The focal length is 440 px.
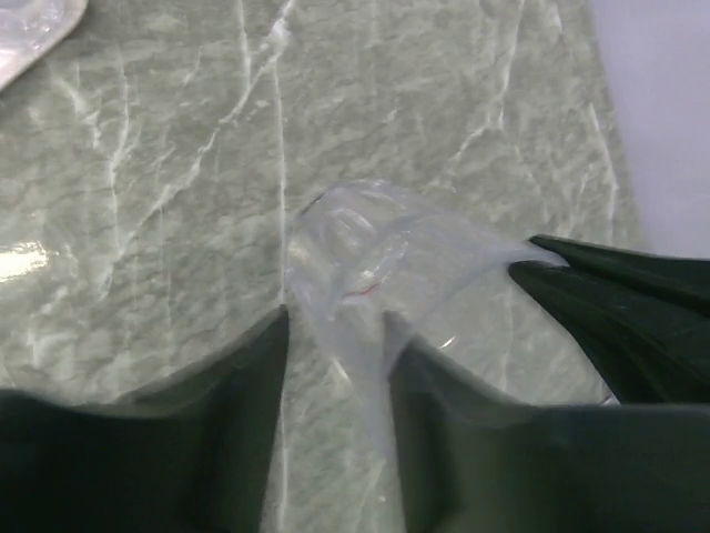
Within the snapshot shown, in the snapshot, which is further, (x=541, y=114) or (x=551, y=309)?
(x=541, y=114)

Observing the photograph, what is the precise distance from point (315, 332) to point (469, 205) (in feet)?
0.592

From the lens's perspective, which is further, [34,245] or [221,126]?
[221,126]

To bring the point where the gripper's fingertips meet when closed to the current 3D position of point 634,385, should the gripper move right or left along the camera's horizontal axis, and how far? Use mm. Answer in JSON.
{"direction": "right", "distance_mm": 85}

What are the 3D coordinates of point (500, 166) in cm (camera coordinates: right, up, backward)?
(13.8, 9.6, -40.5)

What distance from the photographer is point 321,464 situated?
0.321 metres

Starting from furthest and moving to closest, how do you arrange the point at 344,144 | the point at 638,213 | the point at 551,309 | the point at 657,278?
the point at 638,213 → the point at 344,144 → the point at 551,309 → the point at 657,278

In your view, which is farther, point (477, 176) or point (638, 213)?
point (638, 213)

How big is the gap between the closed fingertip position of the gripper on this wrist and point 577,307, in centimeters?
7.5

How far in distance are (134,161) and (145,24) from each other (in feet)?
0.281

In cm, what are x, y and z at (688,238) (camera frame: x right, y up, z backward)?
(38.8, 3.6, -49.8)

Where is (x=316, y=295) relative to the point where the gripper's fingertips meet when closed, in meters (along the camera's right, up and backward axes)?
(-0.021, -0.002, -0.167)

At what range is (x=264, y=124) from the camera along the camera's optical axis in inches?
11.83

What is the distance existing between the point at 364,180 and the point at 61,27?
0.207 meters

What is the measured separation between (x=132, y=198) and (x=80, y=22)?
0.341 feet

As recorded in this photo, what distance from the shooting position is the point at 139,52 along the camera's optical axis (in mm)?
264

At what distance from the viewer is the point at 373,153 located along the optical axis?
1.119 ft

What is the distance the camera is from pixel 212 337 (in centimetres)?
28.5

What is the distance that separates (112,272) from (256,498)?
203mm

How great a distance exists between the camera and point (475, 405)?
7.2cm

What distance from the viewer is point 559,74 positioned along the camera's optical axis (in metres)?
0.444

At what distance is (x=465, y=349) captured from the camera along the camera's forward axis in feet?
1.261

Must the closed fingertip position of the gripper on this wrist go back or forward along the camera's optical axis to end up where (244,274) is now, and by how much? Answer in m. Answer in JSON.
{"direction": "forward", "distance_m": 0.145}

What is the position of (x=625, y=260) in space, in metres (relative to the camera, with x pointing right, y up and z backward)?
(0.074, 0.002, -0.118)

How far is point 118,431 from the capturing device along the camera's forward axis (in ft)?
0.144

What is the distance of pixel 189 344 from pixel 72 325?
0.216ft

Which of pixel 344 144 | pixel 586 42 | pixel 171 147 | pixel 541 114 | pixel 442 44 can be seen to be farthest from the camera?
pixel 586 42
